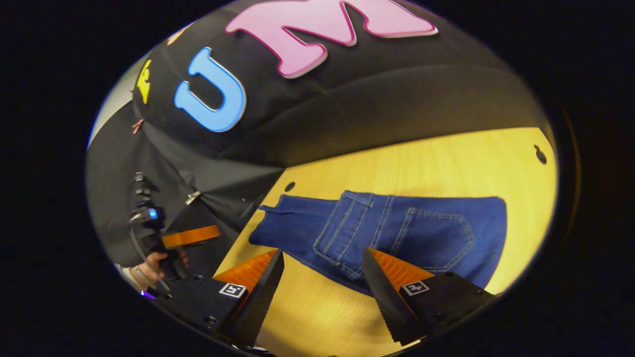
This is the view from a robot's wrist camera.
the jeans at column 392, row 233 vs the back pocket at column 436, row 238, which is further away It would be the jeans.
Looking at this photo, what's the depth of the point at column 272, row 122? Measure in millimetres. 414 millimetres or so.
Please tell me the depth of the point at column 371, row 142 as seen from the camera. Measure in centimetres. That's 39.1 centimetres.
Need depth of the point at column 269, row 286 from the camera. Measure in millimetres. That's 90 millimetres.
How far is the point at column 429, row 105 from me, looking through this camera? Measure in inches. Roughly 9.3 inches from the viewpoint.
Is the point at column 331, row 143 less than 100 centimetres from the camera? Yes.
